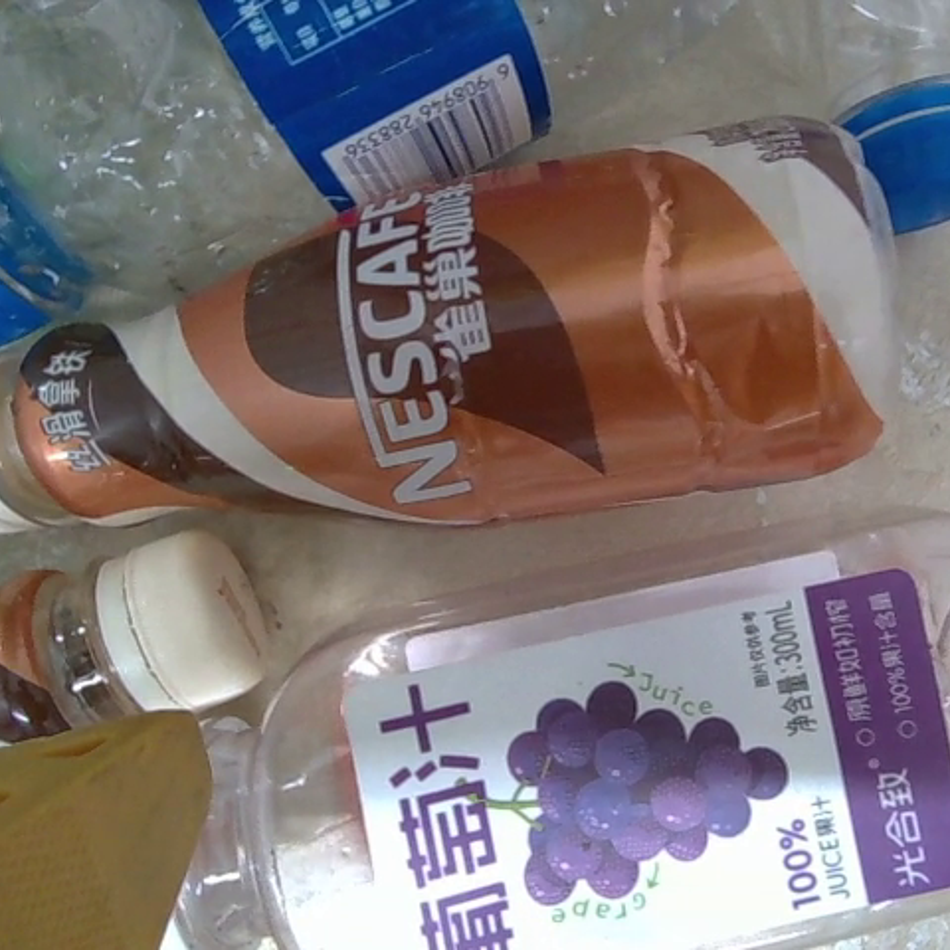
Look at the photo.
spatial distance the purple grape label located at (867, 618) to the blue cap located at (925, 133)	8.7cm
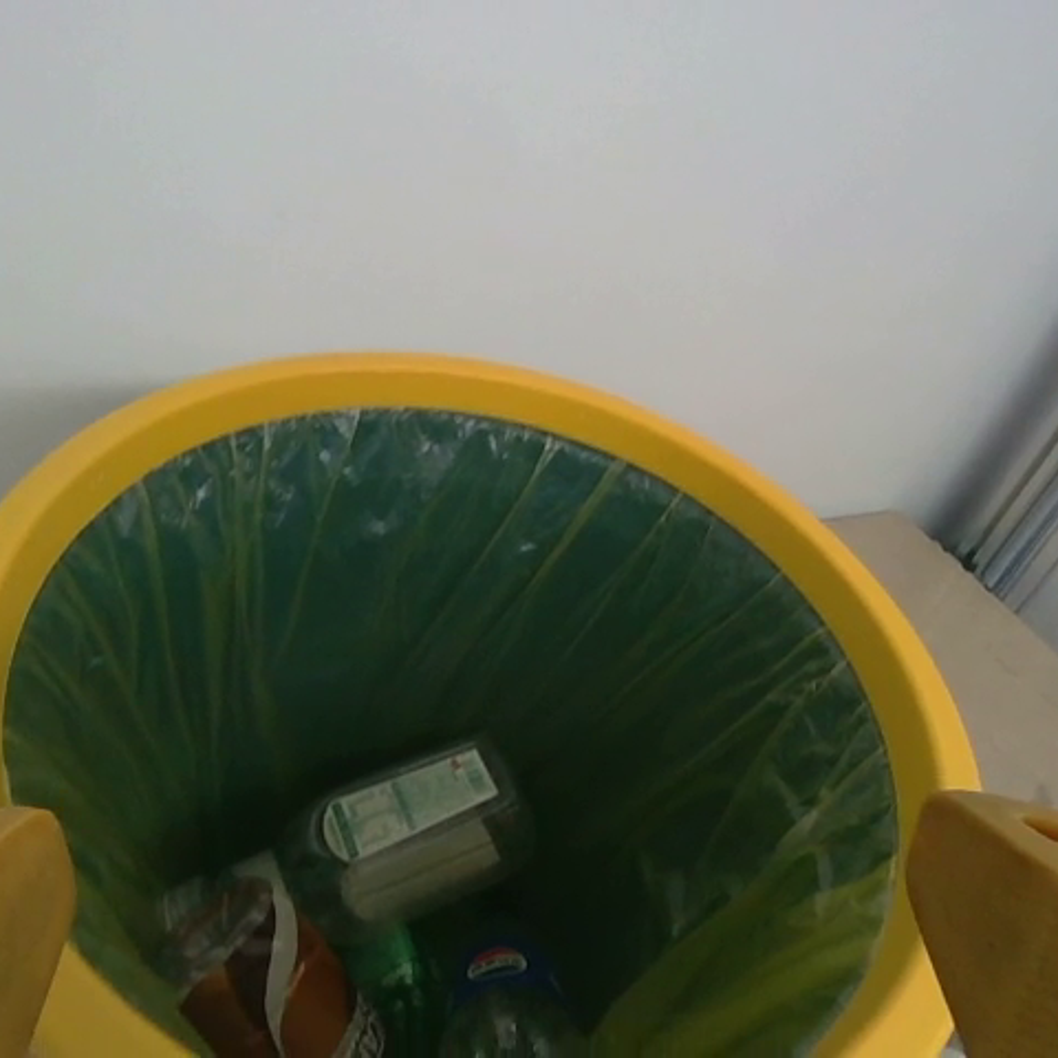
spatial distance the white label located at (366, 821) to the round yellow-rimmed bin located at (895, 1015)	24.7cm
